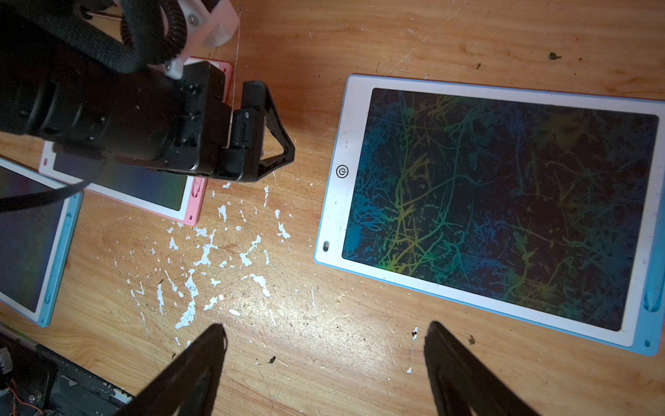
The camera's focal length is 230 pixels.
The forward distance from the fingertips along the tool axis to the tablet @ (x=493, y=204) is one hundred twenty-seven millimetres.
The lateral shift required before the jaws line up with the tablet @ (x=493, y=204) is one hundred forty-nine millimetres to the right.
